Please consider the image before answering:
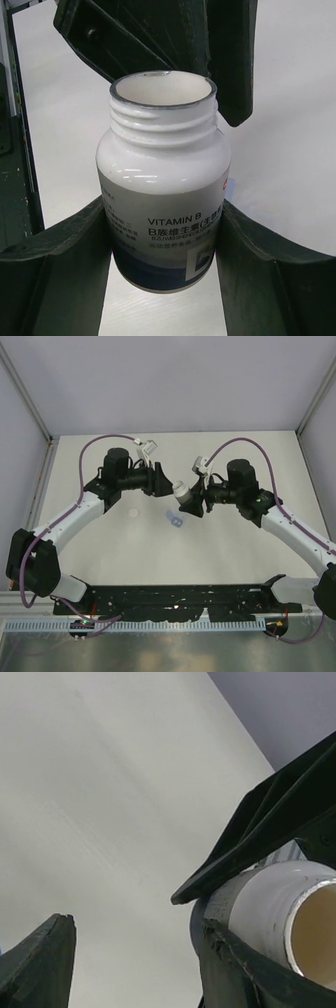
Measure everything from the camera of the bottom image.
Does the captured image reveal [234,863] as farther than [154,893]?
No

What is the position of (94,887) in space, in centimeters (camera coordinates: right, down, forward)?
(-7.3, 4.7, 40.8)

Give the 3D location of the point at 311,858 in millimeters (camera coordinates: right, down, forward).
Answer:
(74, 10, 220)

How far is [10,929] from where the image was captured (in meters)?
0.336

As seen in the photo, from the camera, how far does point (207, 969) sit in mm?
128

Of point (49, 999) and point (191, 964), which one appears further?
point (191, 964)

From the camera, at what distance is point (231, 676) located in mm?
710

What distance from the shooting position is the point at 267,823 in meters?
0.167

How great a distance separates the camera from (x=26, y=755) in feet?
1.312

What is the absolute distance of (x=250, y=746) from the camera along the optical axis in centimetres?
70.6

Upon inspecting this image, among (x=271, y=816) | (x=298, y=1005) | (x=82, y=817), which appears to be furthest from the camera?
(x=82, y=817)

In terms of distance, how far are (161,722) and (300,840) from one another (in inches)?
14.95

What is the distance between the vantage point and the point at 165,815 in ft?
1.679

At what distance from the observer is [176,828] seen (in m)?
0.520

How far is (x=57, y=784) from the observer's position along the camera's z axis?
415 millimetres

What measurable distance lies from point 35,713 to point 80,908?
20.0 centimetres

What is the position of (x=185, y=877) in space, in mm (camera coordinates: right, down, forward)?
(21, 46, 506)

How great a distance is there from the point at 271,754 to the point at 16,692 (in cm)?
49.2

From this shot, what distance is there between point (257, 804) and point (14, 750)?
27.0cm

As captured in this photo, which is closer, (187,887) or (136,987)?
(187,887)

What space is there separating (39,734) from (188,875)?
232 millimetres

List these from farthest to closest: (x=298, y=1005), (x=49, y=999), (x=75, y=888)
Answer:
1. (x=75, y=888)
2. (x=49, y=999)
3. (x=298, y=1005)
